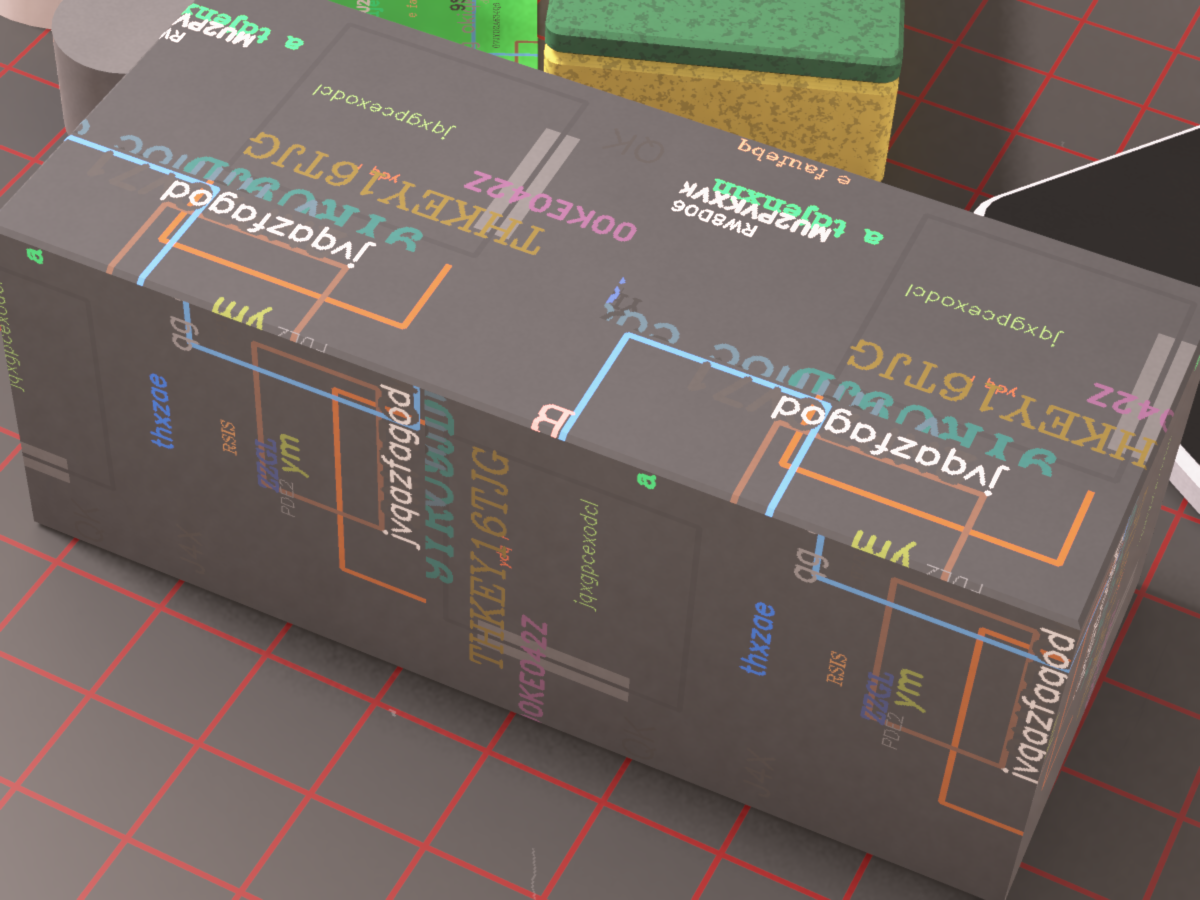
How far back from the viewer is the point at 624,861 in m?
0.41

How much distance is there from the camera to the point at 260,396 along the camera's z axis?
0.40 meters

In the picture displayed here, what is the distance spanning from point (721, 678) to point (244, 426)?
82 mm

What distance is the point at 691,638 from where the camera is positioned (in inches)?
15.42

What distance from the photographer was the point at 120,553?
443 millimetres

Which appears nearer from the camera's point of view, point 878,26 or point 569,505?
point 569,505

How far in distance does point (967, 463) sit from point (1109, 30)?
20.7 cm

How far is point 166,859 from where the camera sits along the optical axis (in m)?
0.40

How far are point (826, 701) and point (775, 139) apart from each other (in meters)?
0.15

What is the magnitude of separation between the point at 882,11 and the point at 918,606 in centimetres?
17.1

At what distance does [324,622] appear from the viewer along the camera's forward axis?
0.43 meters

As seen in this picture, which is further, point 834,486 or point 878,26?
point 878,26

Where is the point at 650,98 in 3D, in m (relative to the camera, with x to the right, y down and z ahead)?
(0.010, -0.067, 0.502)

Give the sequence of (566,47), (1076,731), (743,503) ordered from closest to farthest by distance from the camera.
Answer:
(743,503), (1076,731), (566,47)

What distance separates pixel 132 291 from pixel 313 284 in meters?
0.03

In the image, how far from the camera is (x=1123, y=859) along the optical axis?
41.2cm

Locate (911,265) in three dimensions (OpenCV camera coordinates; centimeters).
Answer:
(4.7, -2.8, 40.0)

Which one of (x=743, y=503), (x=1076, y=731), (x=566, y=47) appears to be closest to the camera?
(x=743, y=503)

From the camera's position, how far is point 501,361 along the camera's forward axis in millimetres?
383

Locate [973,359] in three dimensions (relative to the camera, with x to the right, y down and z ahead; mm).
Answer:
(54, -13, 387)

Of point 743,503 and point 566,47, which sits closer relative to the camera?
point 743,503

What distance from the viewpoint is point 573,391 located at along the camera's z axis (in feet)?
1.24
